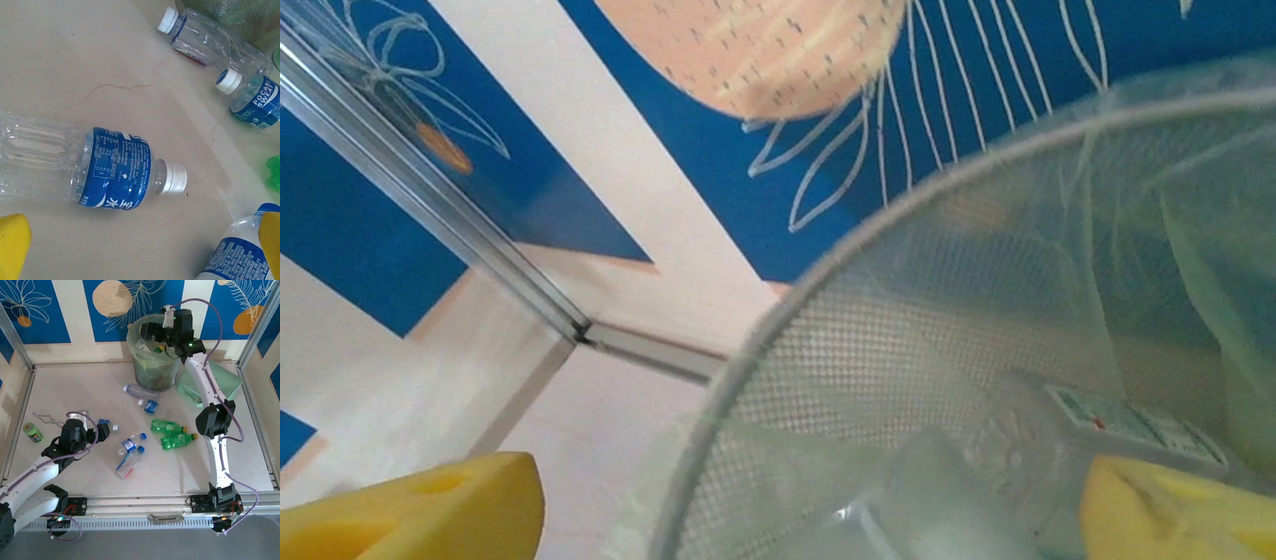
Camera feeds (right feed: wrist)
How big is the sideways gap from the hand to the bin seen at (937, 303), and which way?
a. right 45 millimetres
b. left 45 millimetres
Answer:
a
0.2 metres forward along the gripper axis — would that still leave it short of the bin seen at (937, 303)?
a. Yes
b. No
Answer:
b
